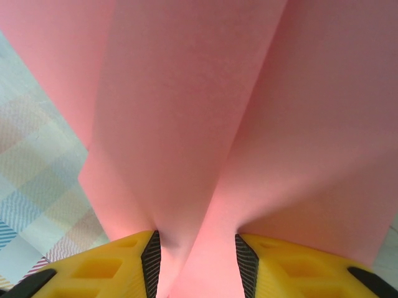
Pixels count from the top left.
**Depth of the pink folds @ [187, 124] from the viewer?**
about 2.5 inches

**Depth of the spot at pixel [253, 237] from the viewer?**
about 3.2 inches

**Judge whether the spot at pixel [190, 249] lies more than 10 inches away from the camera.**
no

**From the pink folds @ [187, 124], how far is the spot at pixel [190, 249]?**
about 2.5 inches

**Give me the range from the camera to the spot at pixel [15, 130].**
about 5.2 inches

